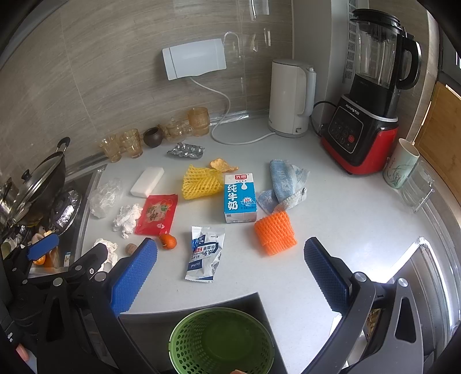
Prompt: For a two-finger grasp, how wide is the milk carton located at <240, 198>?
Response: Roughly 65 millimetres

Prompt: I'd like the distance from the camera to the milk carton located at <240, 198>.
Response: Roughly 359 millimetres

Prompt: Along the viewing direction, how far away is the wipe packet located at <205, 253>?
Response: Roughly 306 millimetres

